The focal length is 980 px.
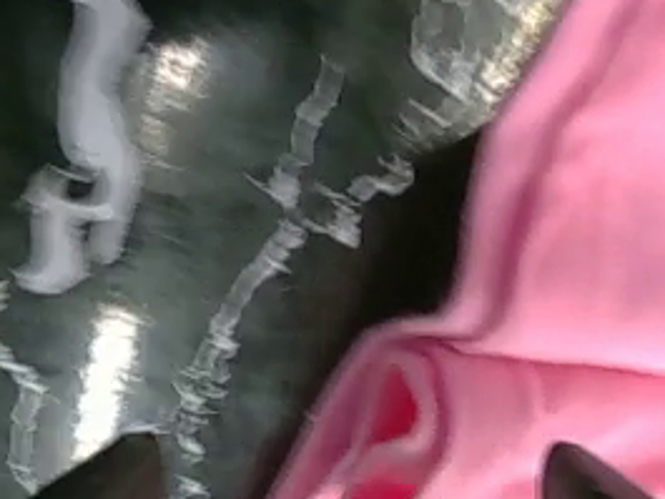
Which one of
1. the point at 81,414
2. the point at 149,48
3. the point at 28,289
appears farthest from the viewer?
the point at 81,414

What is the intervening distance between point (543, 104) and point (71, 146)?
70mm

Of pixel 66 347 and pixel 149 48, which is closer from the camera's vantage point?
pixel 149 48

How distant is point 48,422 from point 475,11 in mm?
101

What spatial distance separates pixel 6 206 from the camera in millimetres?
143

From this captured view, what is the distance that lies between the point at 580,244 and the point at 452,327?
0.083 ft

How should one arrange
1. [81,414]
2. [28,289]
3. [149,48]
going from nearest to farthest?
1. [149,48]
2. [28,289]
3. [81,414]

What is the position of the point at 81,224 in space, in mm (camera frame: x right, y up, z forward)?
(-37, 4, 148)

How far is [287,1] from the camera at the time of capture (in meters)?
0.13

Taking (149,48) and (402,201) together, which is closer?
(149,48)

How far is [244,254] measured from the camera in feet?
0.52

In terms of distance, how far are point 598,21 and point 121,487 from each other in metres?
0.09

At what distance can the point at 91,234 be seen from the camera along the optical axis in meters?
0.15

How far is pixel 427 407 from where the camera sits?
161 millimetres

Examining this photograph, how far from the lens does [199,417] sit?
0.600ft

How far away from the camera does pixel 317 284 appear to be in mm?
167

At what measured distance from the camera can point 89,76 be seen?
0.436 ft

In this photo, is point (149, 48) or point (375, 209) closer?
point (149, 48)

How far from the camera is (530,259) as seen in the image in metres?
0.16

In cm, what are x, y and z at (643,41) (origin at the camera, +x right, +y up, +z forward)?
(4.7, 3.1, 14.7)

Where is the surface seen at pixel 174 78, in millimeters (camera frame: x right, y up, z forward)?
(-21, 23, 136)

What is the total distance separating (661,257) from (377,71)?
0.07 metres

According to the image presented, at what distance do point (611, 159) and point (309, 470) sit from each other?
0.08m
